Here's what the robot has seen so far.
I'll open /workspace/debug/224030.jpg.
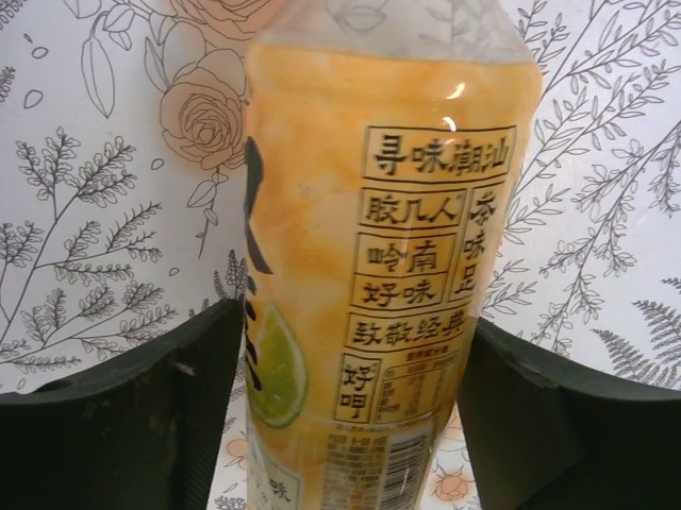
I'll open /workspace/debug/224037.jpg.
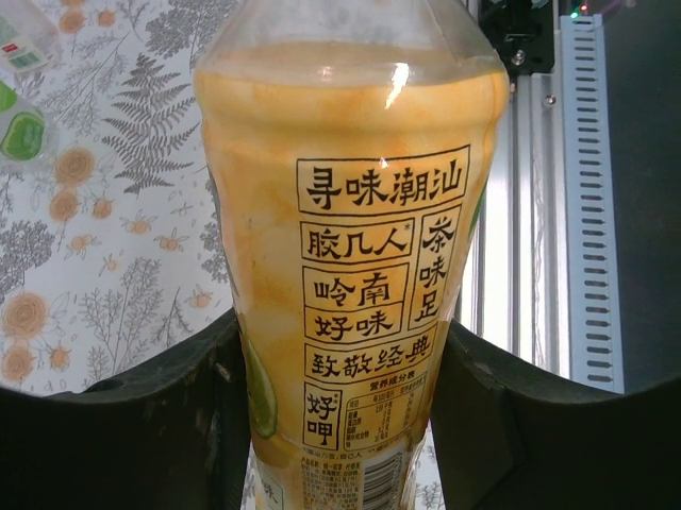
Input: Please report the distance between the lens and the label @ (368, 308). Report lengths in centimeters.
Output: 7.6 centimeters
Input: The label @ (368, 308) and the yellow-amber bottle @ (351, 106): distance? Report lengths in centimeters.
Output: 3.5 centimeters
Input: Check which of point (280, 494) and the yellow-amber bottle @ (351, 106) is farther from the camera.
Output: point (280, 494)
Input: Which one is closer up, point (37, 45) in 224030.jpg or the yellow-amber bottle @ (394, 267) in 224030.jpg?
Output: the yellow-amber bottle @ (394, 267) in 224030.jpg
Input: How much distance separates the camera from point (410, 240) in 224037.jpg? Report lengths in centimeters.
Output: 7.1 centimeters
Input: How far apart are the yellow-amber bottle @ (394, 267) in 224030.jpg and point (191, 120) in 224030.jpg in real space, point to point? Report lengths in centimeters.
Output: 8.3 centimeters
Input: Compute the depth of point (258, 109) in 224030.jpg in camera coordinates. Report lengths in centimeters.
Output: 7.5 centimeters
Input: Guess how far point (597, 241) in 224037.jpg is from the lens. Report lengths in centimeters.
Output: 35.5 centimeters
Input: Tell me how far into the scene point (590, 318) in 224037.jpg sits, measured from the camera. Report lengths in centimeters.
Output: 34.1 centimeters
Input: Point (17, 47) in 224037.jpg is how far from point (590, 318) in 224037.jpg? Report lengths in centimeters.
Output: 58.4 centimeters
